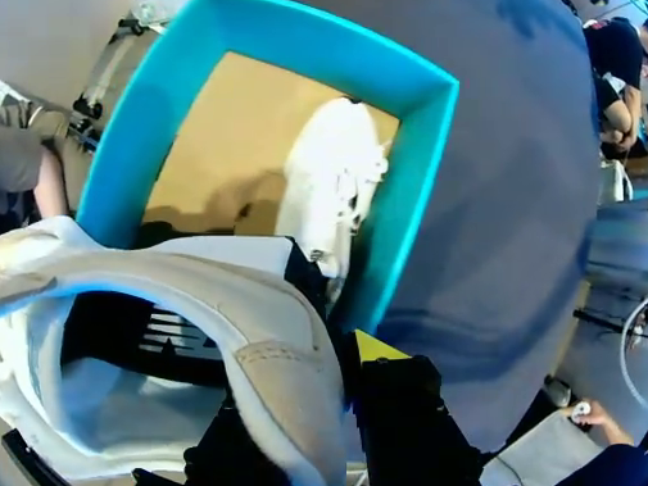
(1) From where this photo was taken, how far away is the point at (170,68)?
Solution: Roughly 208 millimetres.
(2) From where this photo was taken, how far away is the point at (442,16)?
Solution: Roughly 350 millimetres.
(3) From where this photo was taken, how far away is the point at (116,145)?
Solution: Roughly 191 millimetres.
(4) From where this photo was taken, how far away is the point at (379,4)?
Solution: Roughly 331 millimetres.
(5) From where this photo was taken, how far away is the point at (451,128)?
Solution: Roughly 371 millimetres.
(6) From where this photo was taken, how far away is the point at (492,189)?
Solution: Roughly 393 millimetres.
